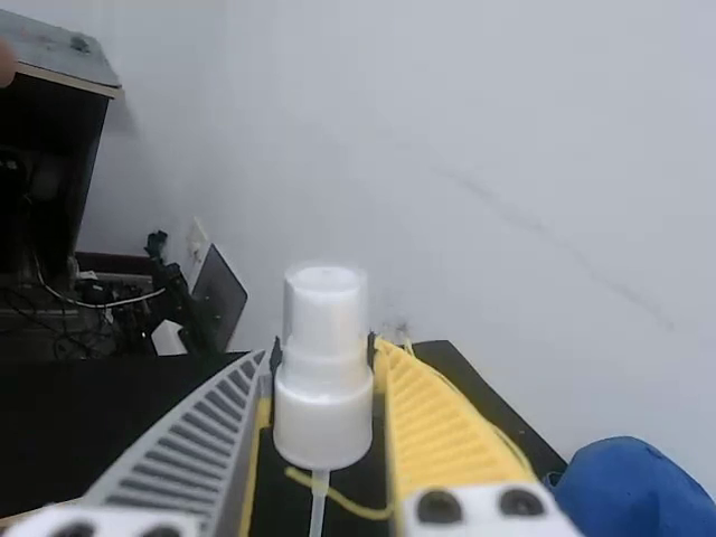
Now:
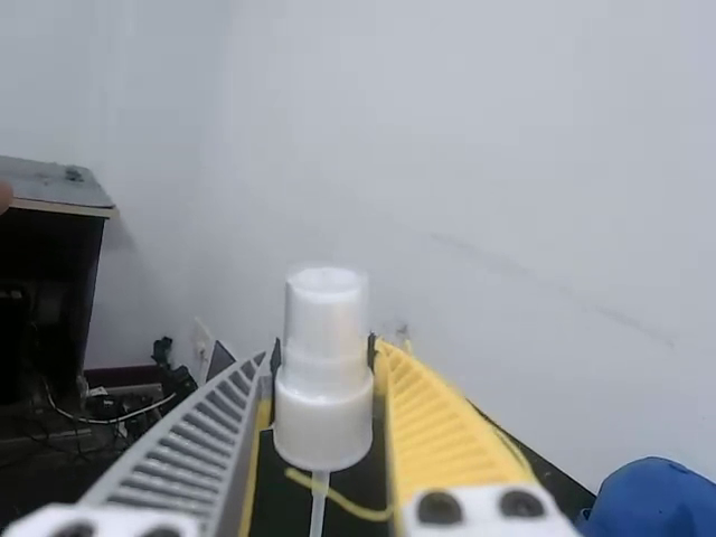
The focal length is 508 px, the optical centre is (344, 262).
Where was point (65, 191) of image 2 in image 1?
[70, 62]
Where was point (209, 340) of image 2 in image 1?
[205, 242]
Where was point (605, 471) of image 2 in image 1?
[580, 442]
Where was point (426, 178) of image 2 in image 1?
[455, 111]
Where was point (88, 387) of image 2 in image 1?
[79, 269]
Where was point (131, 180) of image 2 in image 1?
[140, 61]
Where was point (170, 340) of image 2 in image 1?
[165, 235]
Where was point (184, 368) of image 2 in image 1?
[176, 266]
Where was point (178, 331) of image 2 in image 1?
[174, 227]
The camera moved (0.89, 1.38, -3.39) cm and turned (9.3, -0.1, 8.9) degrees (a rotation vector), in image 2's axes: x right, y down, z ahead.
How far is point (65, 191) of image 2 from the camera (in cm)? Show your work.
Match in image 1: (70, 62)
Lens distortion: small
Corrected for the turn = (70, 62) rotated by (-9.3, 0.1, -8.9) degrees = (62, 194)
Disparity in x = 62 - 65 = -3 px, too small to triangulate
Estimated depth ≈ 158.5 cm
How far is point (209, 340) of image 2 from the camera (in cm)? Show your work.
Match in image 1: (205, 242)
Lens distortion: small
Corrected for the turn = (205, 242) rotated by (-9.3, 0.1, -8.9) degrees = (210, 346)
Disparity in y = 346 - 340 = 6 px, too small to triangulate
Estimated depth ≈ 151.3 cm
